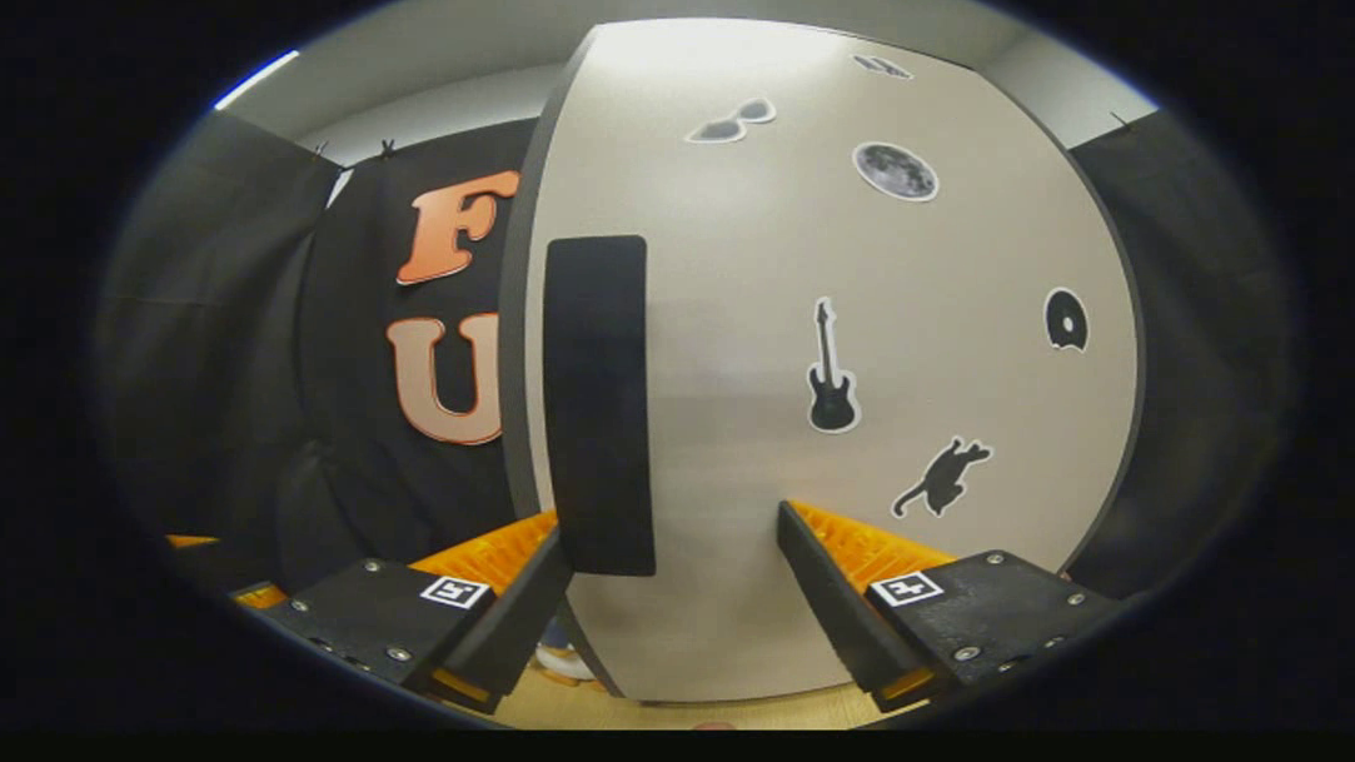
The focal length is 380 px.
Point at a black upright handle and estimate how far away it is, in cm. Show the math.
Location: (601, 406)
Edges: (544, 408), (646, 405)
Size in the image = √((646 - 544)² + (408 - 405)²) = 102 px
Real size ≈ 3.3 cm
Depth = focal length × real size / size in the image = 380 × 3.3 / 102 = 12.3 cm
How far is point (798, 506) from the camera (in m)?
0.150
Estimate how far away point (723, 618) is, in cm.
16.9
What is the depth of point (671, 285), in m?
0.165
